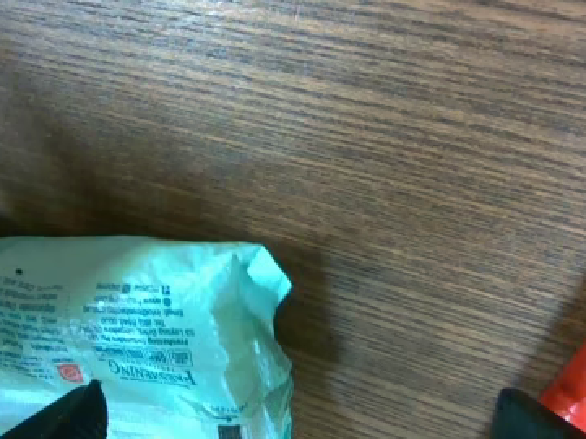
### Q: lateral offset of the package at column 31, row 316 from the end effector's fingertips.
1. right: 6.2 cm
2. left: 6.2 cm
2

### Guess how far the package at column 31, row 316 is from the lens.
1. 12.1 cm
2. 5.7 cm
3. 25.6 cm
1

